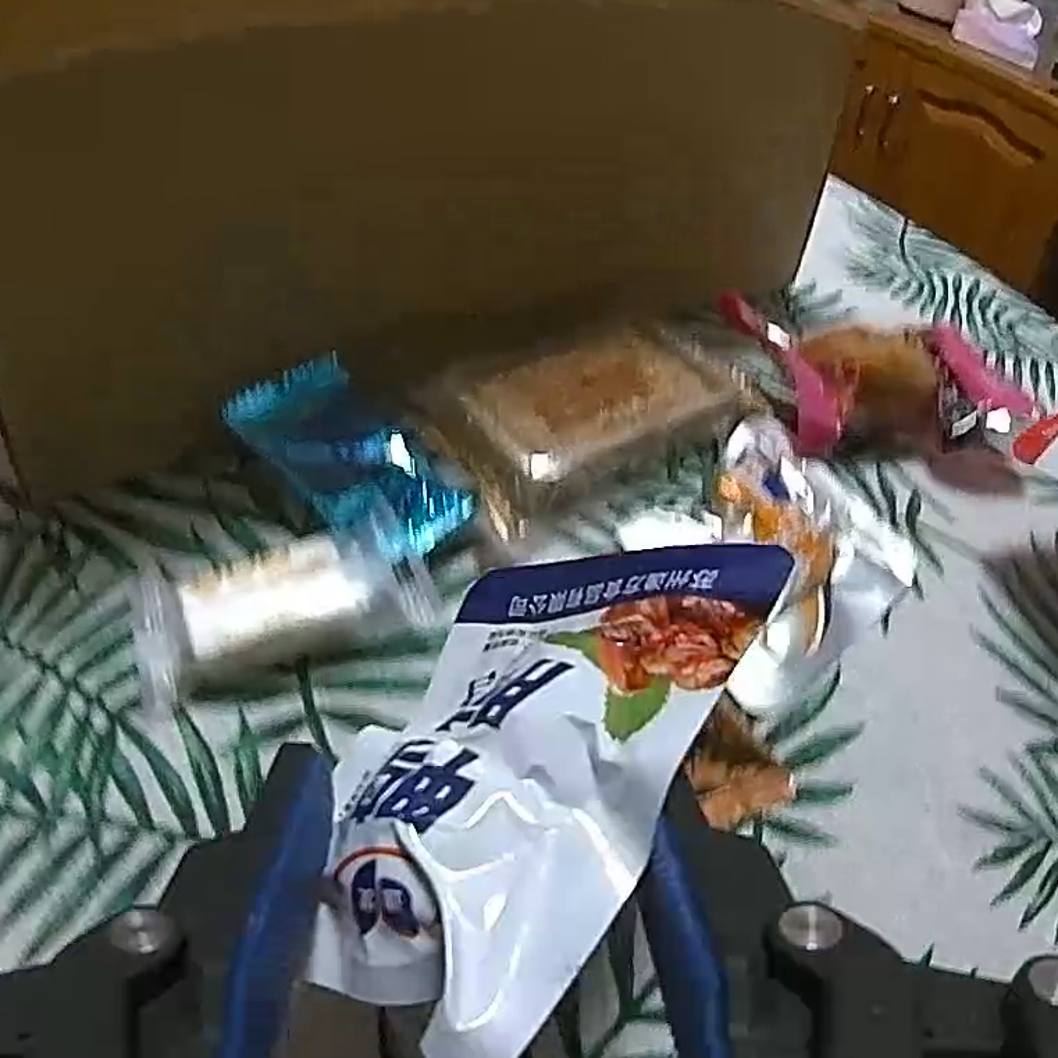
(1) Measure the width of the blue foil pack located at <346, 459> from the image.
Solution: 3.2cm
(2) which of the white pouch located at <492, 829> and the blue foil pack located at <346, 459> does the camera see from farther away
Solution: the blue foil pack
